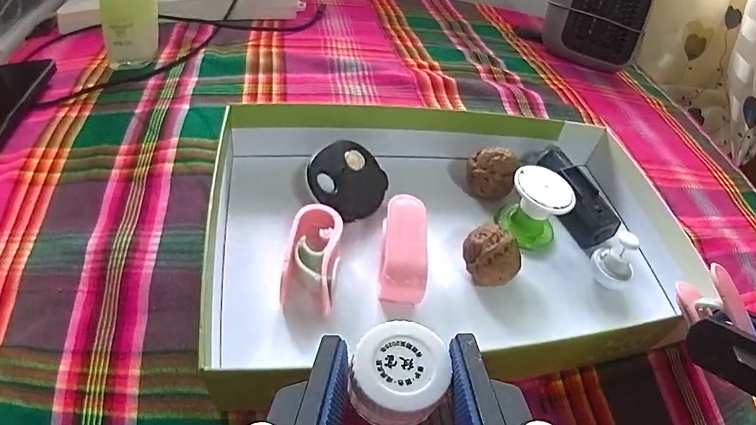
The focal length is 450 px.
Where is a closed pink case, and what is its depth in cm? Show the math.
Position in the image: (404, 250)
Edge pixels: (380, 252), (427, 252)
Size in pixels = 427 - 380 = 47 px
Real size ≈ 1.9 cm
Depth = focal length * real size / size in pixels = 450 * 1.9 / 47 = 18.2 cm
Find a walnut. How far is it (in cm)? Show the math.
Position in the image: (490, 253)
Edge pixels: (475, 228), (507, 283)
Size in pixels = sqrt((507 - 475)^2 + (283 - 228)^2) = 64 px
Real size ≈ 2.9 cm
Depth = focal length * real size / size in pixels = 450 * 2.9 / 64 = 20.4 cm
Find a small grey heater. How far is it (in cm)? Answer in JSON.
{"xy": [599, 7], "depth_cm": 39.0}
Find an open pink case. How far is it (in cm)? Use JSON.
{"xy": [310, 267], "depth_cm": 18.2}
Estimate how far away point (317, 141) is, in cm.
23.7
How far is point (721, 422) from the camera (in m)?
0.173
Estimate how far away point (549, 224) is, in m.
0.237
